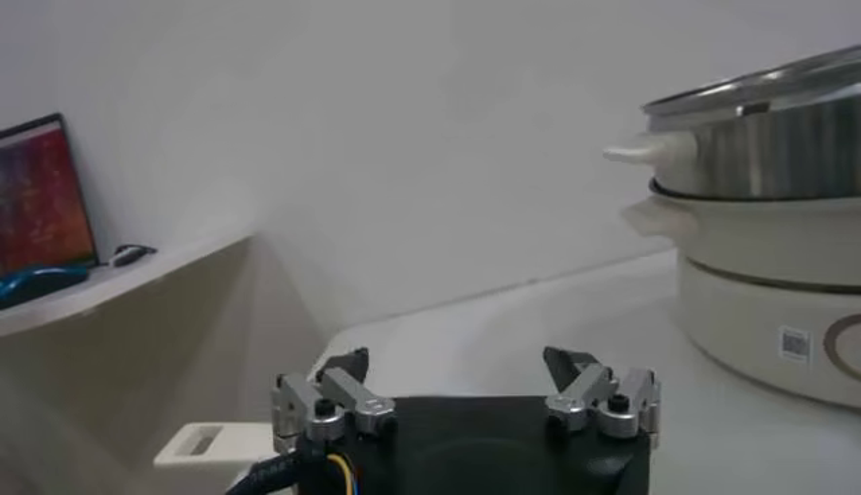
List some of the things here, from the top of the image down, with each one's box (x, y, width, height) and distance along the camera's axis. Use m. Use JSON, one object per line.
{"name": "white electric steamer pot", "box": [605, 47, 256, 361], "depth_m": 0.278}
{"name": "white shelf", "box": [0, 229, 252, 107], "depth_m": 0.434}
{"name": "blue computer mouse", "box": [0, 266, 89, 43], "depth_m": 0.472}

